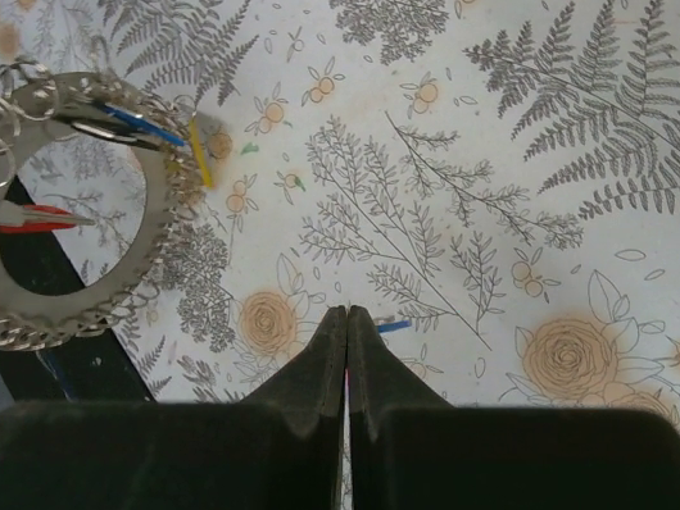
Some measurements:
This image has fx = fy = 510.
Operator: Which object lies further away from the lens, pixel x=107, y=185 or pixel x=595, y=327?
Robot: pixel x=107, y=185
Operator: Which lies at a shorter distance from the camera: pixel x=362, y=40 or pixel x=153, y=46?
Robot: pixel x=362, y=40
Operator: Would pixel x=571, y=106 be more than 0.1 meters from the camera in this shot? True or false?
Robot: true
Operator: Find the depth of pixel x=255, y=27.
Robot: 0.308 meters
